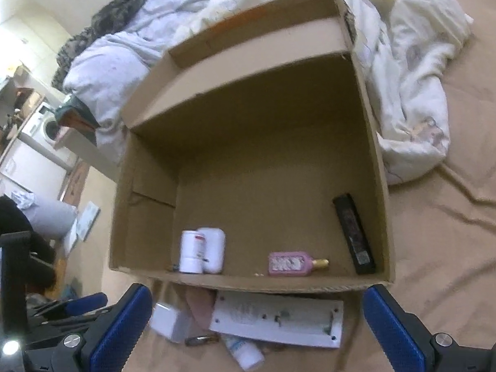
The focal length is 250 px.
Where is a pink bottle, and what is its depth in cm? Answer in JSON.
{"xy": [290, 263], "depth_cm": 24.8}
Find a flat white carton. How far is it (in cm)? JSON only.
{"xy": [278, 318], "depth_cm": 21.4}
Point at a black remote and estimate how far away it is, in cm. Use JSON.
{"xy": [354, 234], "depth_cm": 23.1}
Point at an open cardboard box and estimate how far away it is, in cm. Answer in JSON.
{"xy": [383, 193], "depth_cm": 14.2}
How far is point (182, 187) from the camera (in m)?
0.363
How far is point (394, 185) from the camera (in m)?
0.243
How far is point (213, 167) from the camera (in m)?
0.342
